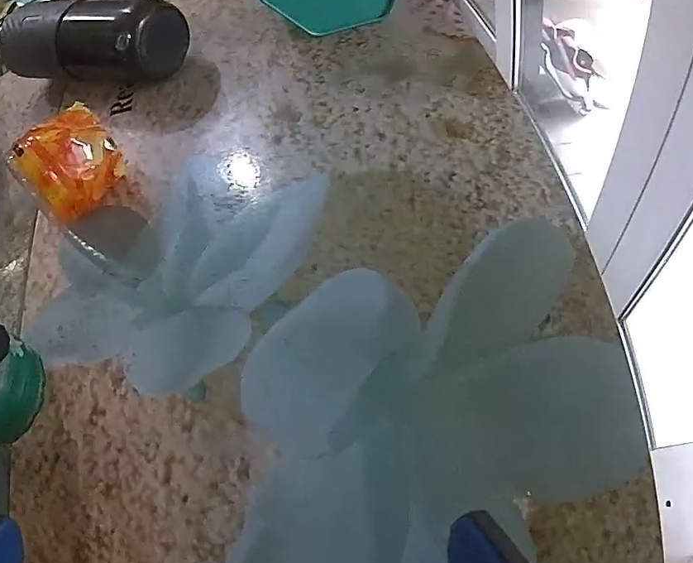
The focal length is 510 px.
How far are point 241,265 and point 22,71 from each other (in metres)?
0.297

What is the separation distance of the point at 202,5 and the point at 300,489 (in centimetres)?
40.1

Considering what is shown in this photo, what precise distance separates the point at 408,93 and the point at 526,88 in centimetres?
101.1

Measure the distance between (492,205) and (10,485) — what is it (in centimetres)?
30.0

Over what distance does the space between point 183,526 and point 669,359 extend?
0.873 metres

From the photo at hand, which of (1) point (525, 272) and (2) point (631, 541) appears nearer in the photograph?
(2) point (631, 541)

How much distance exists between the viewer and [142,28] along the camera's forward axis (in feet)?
0.965

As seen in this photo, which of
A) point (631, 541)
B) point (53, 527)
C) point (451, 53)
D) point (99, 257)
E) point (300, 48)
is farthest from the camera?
point (300, 48)

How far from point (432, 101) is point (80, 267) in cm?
23.3

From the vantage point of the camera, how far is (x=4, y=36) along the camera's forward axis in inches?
13.02

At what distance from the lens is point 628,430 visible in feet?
0.625

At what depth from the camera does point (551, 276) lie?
0.228 m

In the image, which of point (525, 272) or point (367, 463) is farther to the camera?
point (525, 272)

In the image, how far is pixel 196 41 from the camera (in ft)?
1.195

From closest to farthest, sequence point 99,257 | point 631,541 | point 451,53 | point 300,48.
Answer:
point 631,541
point 99,257
point 451,53
point 300,48

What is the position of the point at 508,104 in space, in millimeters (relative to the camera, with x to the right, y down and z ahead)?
(99, -107, 281)

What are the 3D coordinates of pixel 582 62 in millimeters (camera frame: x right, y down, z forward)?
(599, -550, 1073)

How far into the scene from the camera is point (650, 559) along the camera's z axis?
16.3 cm

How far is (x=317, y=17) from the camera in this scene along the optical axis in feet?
1.047

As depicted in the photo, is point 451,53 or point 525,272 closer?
point 525,272

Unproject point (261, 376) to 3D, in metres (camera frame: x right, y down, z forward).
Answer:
(-0.039, 0.043, 0.227)

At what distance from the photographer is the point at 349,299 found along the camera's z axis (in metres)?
0.238

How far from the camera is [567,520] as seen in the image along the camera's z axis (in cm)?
17.8
